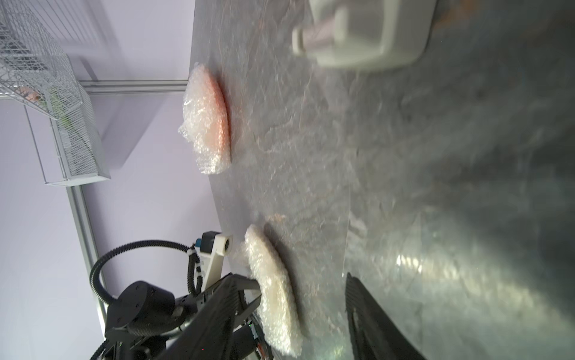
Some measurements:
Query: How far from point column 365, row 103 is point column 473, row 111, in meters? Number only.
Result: 0.052
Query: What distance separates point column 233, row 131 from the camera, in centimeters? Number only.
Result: 36.2
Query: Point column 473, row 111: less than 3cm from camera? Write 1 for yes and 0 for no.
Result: 0
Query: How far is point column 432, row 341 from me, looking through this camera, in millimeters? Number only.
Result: 118
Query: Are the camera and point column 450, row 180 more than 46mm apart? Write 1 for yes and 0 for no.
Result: 1
